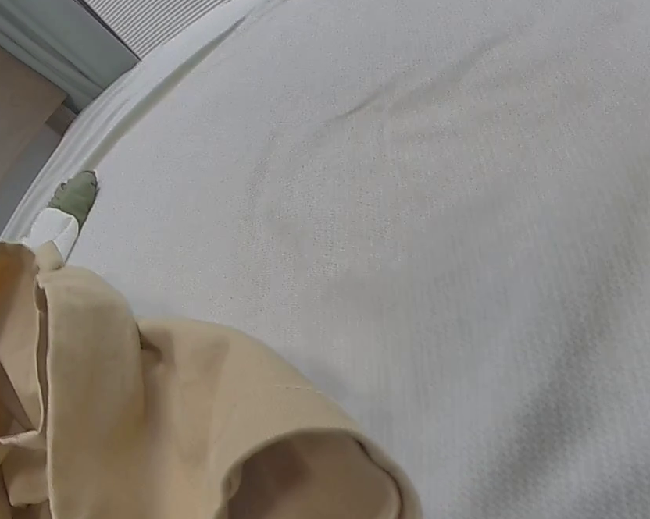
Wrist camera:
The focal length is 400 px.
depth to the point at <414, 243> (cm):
16
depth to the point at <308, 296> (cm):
18
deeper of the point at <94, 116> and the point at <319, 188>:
point at <94, 116>
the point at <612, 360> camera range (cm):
9
